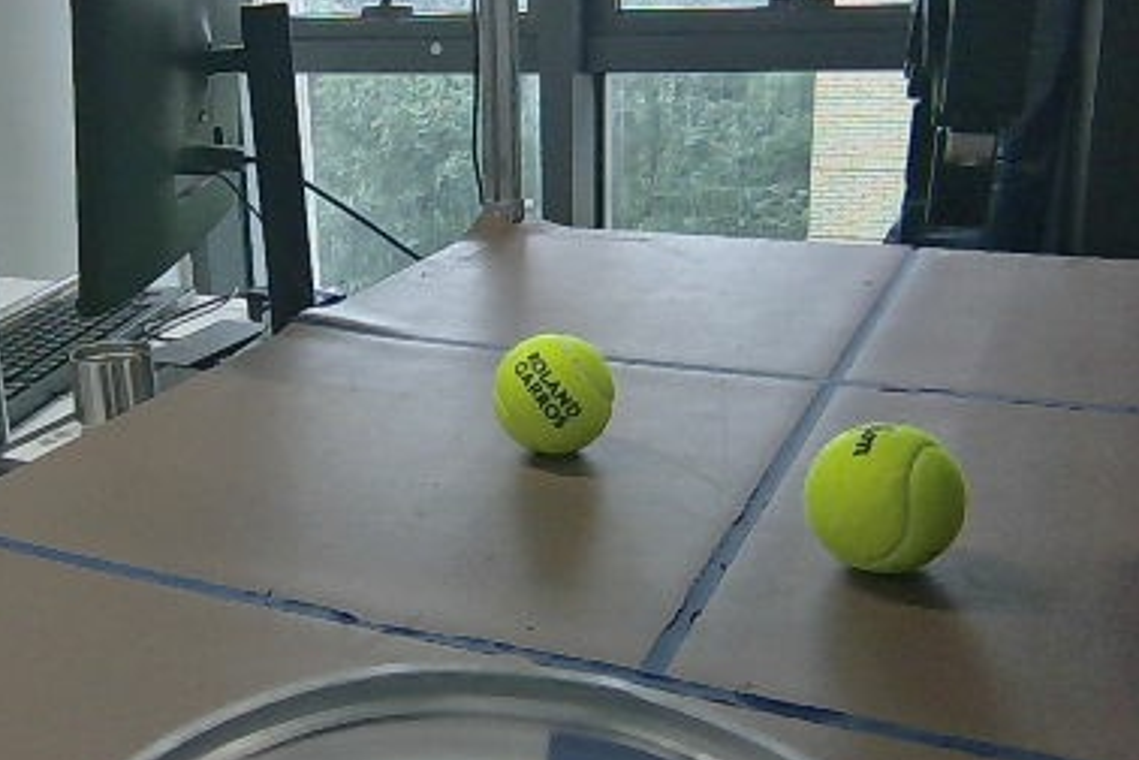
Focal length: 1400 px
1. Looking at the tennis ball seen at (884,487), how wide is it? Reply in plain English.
Something like 6.6 cm.
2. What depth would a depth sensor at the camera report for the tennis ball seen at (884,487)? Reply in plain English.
It's 60.5 cm away.
